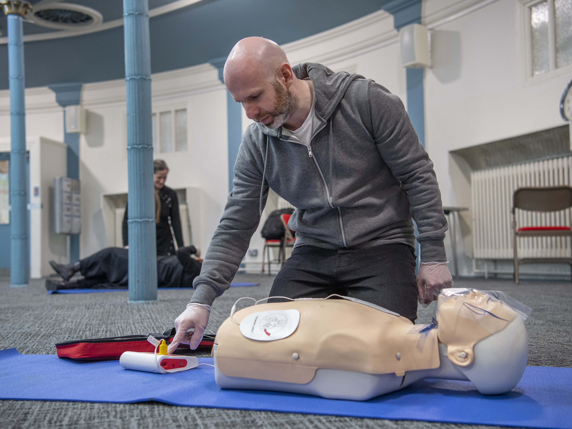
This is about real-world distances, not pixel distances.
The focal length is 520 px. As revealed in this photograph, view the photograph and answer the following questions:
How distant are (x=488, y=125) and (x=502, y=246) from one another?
3.81 feet

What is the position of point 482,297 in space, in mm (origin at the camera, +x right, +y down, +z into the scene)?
(380, 160, 1011)

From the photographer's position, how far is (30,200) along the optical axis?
7598 mm

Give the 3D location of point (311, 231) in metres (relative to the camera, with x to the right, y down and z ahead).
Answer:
(0.07, 0.05, 1.47)

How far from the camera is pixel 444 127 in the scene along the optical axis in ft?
17.8

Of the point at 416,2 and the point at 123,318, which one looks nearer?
the point at 123,318

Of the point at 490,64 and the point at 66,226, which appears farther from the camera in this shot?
the point at 66,226

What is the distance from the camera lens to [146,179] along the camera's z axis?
11.0ft

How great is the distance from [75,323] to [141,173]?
125 cm

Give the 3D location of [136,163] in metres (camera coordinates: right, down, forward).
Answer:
(-0.95, -0.32, 3.33)

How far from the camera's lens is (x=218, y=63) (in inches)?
292

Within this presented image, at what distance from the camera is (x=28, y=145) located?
7618mm

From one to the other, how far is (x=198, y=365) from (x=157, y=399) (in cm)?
33

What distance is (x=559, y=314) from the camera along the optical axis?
235 centimetres

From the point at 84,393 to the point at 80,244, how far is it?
7.60 metres

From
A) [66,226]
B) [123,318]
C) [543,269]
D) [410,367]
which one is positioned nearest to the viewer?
[410,367]

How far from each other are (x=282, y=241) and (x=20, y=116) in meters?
3.12

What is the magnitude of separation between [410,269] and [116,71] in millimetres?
7596

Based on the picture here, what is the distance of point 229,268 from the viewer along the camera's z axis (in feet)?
4.61

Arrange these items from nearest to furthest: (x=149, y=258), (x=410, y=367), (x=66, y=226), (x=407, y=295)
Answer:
(x=410, y=367)
(x=407, y=295)
(x=149, y=258)
(x=66, y=226)

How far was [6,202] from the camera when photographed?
7898mm

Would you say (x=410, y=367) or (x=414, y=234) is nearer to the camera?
(x=410, y=367)

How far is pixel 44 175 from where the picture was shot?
7.72 meters
